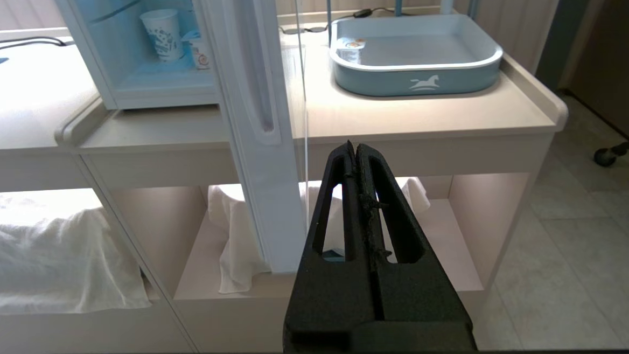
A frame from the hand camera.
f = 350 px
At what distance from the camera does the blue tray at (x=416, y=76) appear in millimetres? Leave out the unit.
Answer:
647
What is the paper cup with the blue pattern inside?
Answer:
The open white fridge-like cabinet
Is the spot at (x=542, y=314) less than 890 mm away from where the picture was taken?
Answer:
No
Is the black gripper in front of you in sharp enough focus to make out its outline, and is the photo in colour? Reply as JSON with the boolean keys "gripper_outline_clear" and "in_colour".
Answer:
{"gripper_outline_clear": true, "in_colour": true}
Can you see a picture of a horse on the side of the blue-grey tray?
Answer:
Yes, there is a white horse on the side of the tray.
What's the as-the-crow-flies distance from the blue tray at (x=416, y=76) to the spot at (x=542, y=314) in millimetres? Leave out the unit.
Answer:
1103
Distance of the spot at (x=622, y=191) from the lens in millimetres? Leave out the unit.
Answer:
1604
